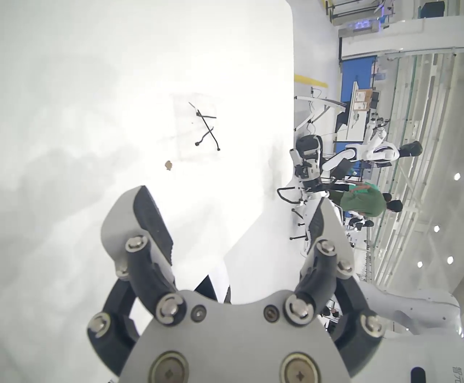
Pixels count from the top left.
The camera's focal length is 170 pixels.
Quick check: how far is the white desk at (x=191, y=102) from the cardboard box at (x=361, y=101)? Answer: Around 2340 mm, point to point.
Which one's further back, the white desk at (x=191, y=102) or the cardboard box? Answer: The cardboard box sits farther back.
